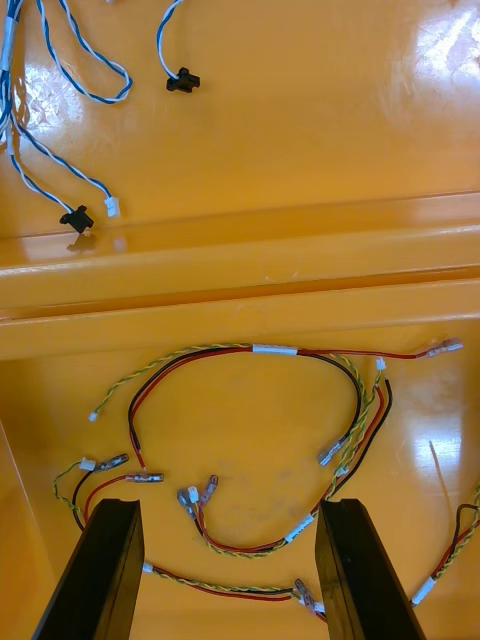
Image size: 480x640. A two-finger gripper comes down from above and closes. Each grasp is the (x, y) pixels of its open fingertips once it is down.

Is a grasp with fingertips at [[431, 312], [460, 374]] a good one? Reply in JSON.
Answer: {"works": true}

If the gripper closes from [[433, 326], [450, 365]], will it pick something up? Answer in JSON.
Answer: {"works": true}

